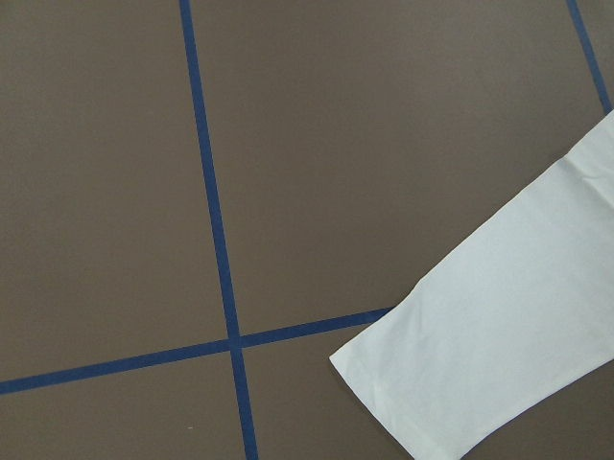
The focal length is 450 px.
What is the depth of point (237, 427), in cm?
36.6
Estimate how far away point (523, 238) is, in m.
0.41
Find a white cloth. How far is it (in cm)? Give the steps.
Pixel: (508, 321)
Edge pixels: (469, 236), (587, 372)
Size in the image = √((587 − 469)² + (372 − 236)²) = 180 px
True size ≈ 15.6 cm
Distance = focal length × true size ÷ size in the image = 450 × 15.6 ÷ 180 = 39.0 cm
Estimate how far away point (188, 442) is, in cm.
36.2
